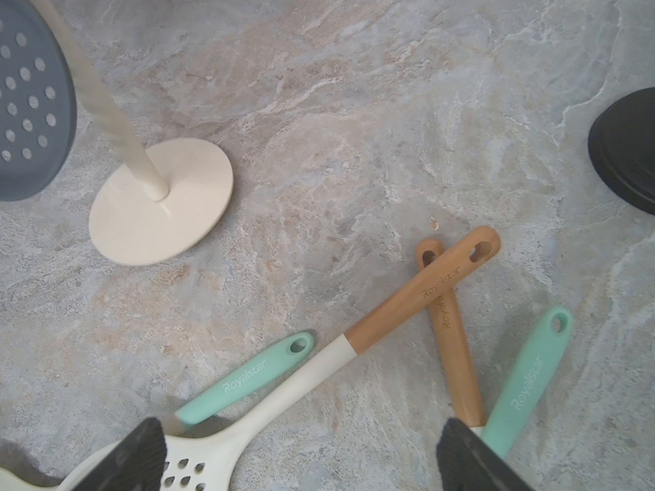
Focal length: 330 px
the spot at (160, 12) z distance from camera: 0.424 meters
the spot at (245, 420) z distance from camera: 0.234 meters
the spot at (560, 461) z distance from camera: 0.229 meters
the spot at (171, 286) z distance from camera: 0.283 meters
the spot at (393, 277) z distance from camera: 0.277 meters
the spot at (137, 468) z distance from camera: 0.073 meters
